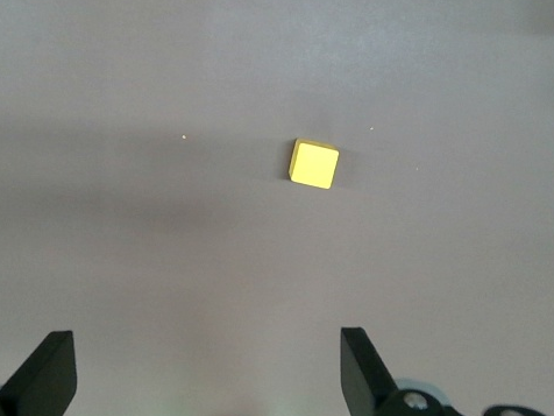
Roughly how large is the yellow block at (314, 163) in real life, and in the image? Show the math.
Real size ≈ 5.3 cm
Edges: (292, 158), (334, 169)
Apparent size = √((334 - 292)² + (169 - 158)²) = 43 px
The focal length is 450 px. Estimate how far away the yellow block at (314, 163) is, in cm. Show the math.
Depth = focal length · real size / apparent size = 450 · 5.3 / 43 = 55.5 cm
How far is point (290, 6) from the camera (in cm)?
56.1
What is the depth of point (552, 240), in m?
0.60
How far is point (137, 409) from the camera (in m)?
0.70
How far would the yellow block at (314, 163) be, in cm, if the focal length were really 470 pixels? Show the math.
Depth = focal length · real size / apparent size = 470 · 5.3 / 43 = 57.9 cm
